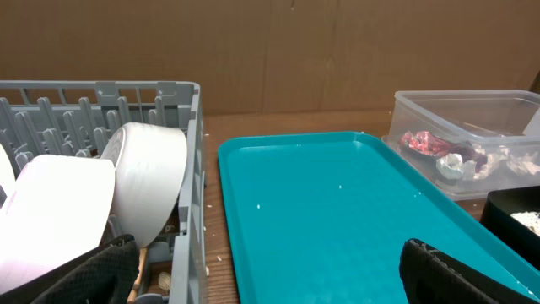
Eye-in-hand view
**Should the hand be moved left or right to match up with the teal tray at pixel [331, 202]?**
Right.

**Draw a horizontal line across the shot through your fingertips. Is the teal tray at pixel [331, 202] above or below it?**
Above.

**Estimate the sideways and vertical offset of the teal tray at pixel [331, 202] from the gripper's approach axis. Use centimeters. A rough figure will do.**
Right: 8 cm, then down: 15 cm.

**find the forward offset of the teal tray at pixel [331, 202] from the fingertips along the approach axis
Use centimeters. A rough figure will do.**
24 cm.

